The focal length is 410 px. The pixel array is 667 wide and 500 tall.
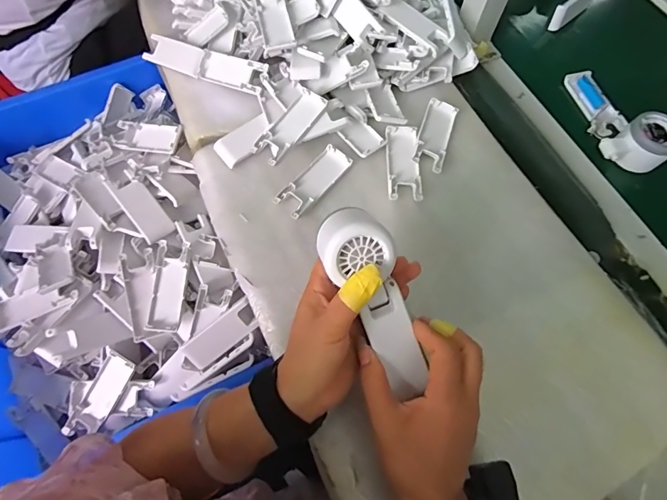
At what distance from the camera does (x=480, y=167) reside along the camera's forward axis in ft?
1.60

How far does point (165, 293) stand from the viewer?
19.26 inches

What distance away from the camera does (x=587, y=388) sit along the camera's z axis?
414 millimetres

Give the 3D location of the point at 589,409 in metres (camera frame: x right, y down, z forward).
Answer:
(0.238, 0.146, 0.409)

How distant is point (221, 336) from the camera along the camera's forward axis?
483mm

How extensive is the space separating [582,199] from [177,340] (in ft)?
1.66

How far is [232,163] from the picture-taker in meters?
0.48

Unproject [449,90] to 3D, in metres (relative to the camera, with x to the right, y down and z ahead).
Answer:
(0.154, -0.215, 0.533)

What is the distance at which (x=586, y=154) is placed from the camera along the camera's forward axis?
0.52m

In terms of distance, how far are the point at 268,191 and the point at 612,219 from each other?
41.1 centimetres

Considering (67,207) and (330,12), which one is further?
(67,207)

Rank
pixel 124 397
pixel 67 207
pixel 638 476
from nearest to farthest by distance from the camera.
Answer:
pixel 638 476
pixel 124 397
pixel 67 207

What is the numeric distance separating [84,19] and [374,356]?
2.464 feet

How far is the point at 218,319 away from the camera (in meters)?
0.48

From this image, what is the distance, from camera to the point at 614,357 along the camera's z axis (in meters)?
0.42

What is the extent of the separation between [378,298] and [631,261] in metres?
0.32

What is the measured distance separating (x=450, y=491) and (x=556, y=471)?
0.15 meters

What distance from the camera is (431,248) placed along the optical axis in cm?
47.3

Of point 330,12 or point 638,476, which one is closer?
point 638,476

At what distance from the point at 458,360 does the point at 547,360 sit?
0.15 m

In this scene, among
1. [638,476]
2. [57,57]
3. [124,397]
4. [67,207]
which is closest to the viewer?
[638,476]

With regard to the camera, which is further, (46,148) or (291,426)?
(46,148)

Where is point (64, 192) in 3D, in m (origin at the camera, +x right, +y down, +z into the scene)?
(-0.391, -0.085, 0.574)
